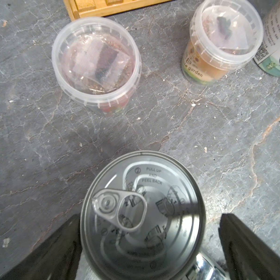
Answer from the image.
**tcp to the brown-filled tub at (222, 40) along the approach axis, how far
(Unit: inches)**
4.2in more.

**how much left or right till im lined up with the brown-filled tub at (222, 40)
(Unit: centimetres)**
That's 6.8cm to the right.

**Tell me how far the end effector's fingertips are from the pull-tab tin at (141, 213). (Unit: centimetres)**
Roughly 1.1cm.

